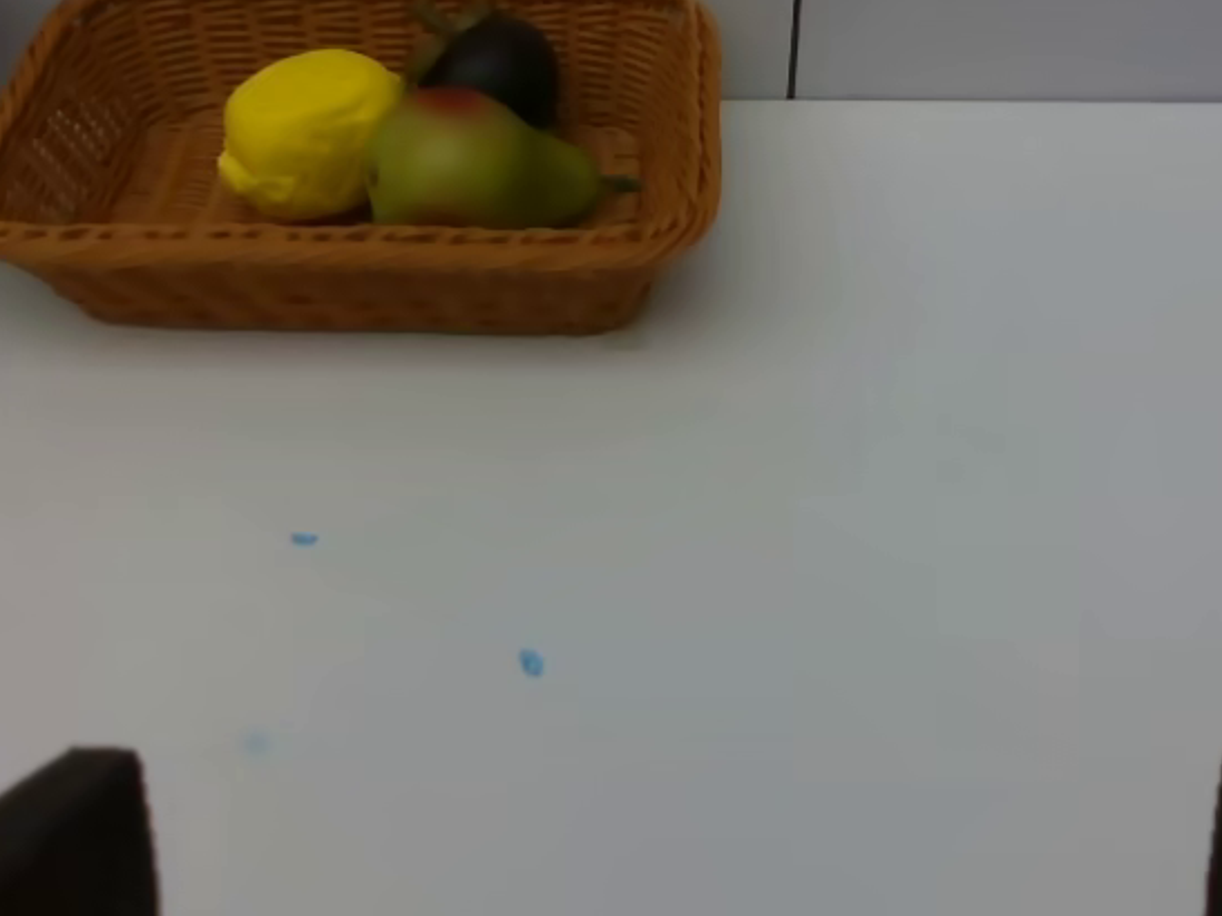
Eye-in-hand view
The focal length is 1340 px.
Question: Estimate the offset from the camera to the pear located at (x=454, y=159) in centimetres, expressed along x right, y up, z backward.
Answer: (-7.2, 11.7, -50.8)

Question: Relative to the camera, where is the lemon? Axes are x right, y up, z backward; units are centimetres.
Answer: (-13.6, 13.6, -53.2)

